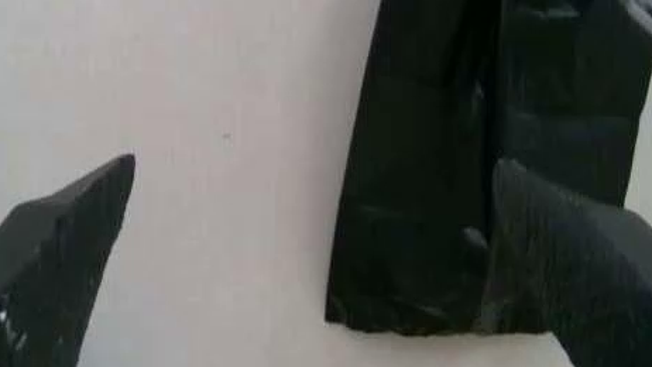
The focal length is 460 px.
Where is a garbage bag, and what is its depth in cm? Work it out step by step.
Location: (508, 52)
Edges: (367, 63), (637, 120)
Span in the image = sqrt((637 - 367)^2 + (120 - 63)^2) = 276 px
Real span: about 28.1 cm
Distance from the camera = focal length * real span / span in the image = 460 * 28.1 / 276 = 46.8 cm
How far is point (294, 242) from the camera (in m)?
0.546
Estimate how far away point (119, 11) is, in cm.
47.9
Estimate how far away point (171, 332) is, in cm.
55.8
